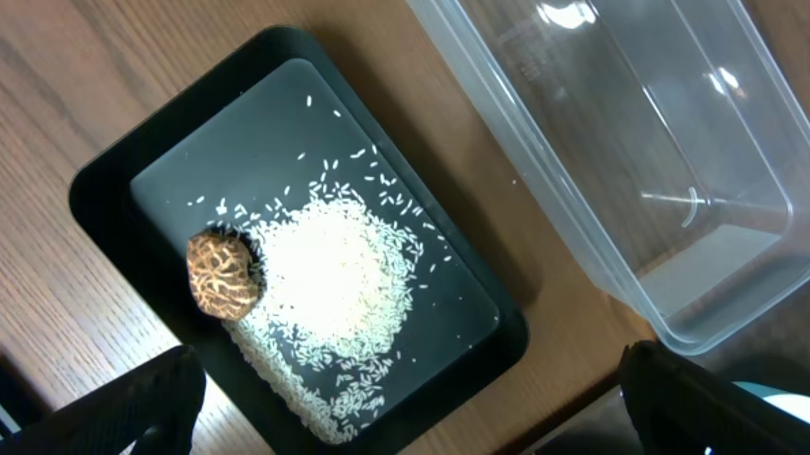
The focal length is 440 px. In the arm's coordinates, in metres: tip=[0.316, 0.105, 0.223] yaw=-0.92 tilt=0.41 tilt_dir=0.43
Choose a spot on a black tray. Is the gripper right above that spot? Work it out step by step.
Black tray: pixel (139, 214)
Going straight down, the gripper lands at: (382, 239)
Offset right in the picture ~ -0.173 m
Offset up in the picture ~ 0.017 m
Picture right, in the arm's axes = (cos(yaw), sin(yaw)) = (cos(-0.92), sin(-0.92)) = (0.606, -0.796)
Picture up, in the arm's axes = (-sin(yaw), cos(yaw)) = (0.796, 0.606)
Move = offset right * picture right + offset up * picture up = -0.173 * (0.606, -0.796) + 0.017 * (0.796, 0.606) = (-0.091, 0.148) m
New position = tip + move = (0.316, 0.105) + (-0.091, 0.148) = (0.225, 0.253) m
Distance to move = sqrt((-0.091)**2 + 0.148**2) = 0.174 m
Lined up (within 0.02 m)? 0.174 >= 0.02, so no
